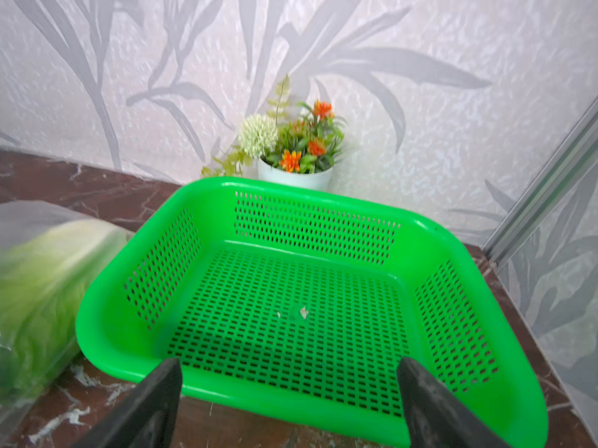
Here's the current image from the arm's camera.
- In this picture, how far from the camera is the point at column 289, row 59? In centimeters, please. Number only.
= 40
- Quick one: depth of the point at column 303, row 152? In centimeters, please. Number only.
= 38
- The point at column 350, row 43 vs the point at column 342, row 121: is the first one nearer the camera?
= yes
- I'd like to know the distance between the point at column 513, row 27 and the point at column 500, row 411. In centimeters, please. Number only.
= 43
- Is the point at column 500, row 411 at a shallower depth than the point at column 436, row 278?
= yes
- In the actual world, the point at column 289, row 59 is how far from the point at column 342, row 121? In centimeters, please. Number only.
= 13
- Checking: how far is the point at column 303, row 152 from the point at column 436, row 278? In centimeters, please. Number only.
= 24
